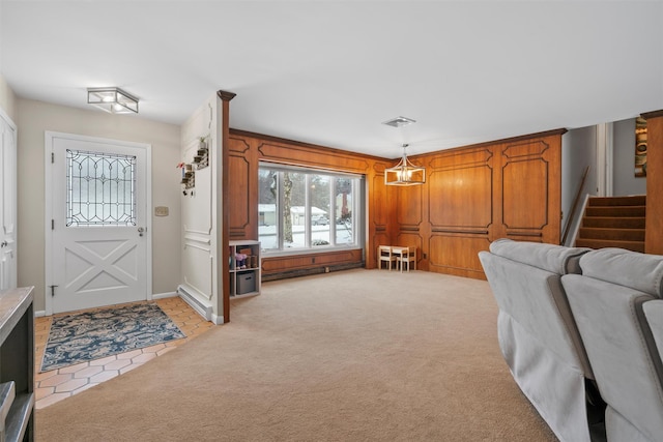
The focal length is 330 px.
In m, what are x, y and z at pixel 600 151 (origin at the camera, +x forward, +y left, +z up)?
(6.84, -5.57, 1.44)

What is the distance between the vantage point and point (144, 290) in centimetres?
422

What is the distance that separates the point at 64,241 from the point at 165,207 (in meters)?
1.12

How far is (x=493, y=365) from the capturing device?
7.85ft

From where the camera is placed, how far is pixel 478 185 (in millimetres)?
5871

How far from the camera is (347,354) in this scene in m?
2.59

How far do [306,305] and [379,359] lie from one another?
1.66 m

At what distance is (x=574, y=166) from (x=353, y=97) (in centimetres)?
432

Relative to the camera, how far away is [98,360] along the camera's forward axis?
8.20ft

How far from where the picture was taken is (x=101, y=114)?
3945mm

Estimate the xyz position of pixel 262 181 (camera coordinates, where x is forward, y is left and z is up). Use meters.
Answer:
(5.61, 1.17, 0.67)

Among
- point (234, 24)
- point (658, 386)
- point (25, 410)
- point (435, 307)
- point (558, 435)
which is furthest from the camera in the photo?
point (435, 307)

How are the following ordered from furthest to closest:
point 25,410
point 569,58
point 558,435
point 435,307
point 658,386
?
point 435,307 → point 569,58 → point 558,435 → point 25,410 → point 658,386

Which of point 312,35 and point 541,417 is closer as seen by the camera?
point 541,417

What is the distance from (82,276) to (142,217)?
919 millimetres

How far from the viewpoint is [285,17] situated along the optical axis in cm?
212

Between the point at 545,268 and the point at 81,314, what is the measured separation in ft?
14.4

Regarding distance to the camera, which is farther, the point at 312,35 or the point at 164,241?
the point at 164,241

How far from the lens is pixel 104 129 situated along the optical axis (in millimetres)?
3947

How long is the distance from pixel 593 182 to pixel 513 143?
2557 mm

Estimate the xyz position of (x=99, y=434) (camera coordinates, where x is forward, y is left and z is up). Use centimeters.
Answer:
(164, 115, -106)

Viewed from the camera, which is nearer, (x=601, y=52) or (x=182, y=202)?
(x=601, y=52)

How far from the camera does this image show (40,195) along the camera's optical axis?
3.59 meters
